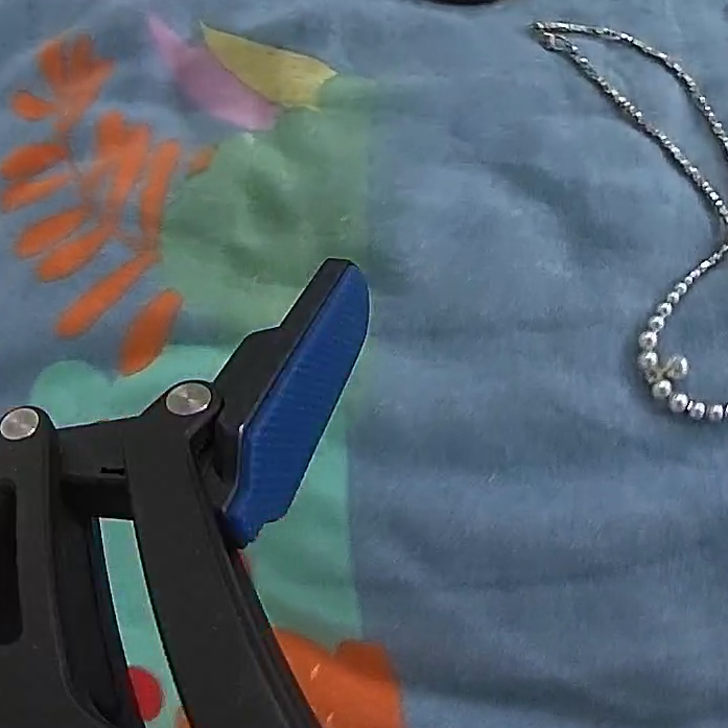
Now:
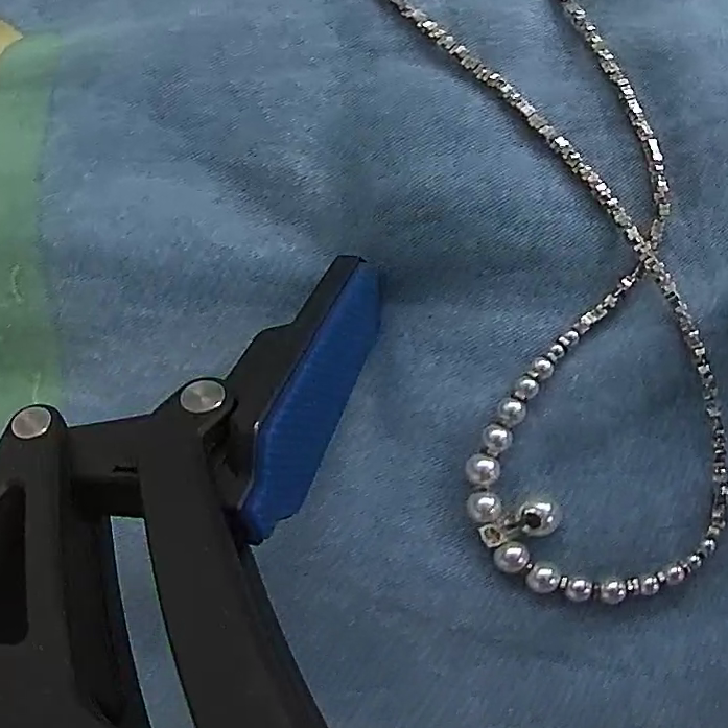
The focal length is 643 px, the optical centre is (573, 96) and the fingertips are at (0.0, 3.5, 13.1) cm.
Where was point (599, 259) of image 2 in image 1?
[712, 232]
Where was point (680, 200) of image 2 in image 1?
out of view
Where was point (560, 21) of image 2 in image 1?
[690, 101]
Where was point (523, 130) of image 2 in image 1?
[671, 160]
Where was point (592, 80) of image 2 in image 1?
[708, 136]
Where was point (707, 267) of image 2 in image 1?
out of view
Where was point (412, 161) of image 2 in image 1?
[612, 171]
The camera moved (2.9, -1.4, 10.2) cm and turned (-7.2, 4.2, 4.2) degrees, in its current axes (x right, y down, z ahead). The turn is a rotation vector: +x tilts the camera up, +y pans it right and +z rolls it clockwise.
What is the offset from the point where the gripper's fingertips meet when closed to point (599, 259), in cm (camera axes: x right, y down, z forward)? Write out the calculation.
Same point in image 1: (712, 232)
Lens distortion: small
With the camera's turn undone = (712, 232) rotated by (7.2, -4.2, -4.2) degrees = (668, 140)
Parallax in y = 140 − 259 = -119 px
Pixels from centre = 140 − 96 = 44 px
Depth = (focal length × move down − pixels from centre × move ahead) ÷ parallax = (643 × (-1.4) − 44 × 10.2) ÷ (-119) = (-900.2 − 448.8) ÷ (-119) = -1349 ÷ (-119) = 11.3 cm
Right of the camera = (x − centre x) × depth ÷ focal length = (599 − 573) × 11.3 ÷ 643 = 0.5 cm
Down from the camera = (y − centre y) × depth ÷ focal length = (259 − 96) × 11.3 ÷ 643 = 2.9 cm
From the fingertips = (right, down, depth) − fingertips = (0.5, 2.9, 11.3) − (0.0, 3.5, 13.1) = (0.5, -0.6, -1.8) cm
Between the fingers? yes
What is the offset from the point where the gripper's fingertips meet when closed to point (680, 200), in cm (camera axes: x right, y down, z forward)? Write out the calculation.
Same point in image 1: out of view, so can't triangulate
Estimated depth ≈ 12.3 cm
Right of the camera = (x − centre x) × depth ÷ focal length = (680 − 573) × 12.3 ÷ 643 = 2.0 cm
Down from the camera = (y − centre y) × depth ÷ focal length = (200 − 96) × 12.3 ÷ 643 = 2.0 cm
From the fingertips = (right, down, depth) − fingertips = (2.0, 2.0, 12.3) − (0.0, 3.5, 13.1) = (2.0, -1.5, -0.8) cm
Between the fingers? maybe
